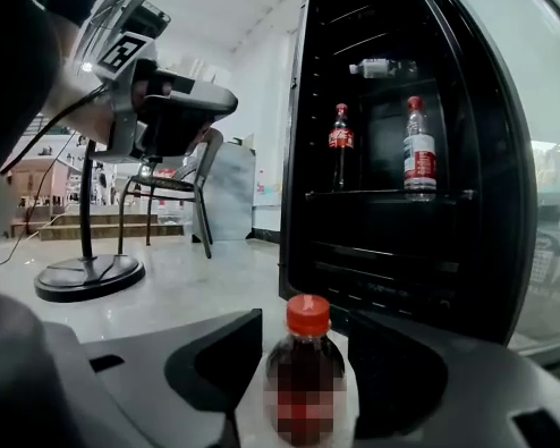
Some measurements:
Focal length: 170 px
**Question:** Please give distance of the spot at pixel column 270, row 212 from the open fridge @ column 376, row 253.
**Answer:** About 47.7 in.

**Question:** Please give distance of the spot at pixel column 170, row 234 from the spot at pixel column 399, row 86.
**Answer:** About 79.7 in.

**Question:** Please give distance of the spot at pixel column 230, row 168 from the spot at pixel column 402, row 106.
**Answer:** About 51.5 in.

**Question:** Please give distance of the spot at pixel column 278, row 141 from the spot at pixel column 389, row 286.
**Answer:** About 58.9 in.

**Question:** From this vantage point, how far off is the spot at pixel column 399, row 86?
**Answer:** About 15.7 in.

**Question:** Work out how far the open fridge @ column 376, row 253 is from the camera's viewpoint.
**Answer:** About 10.4 in.

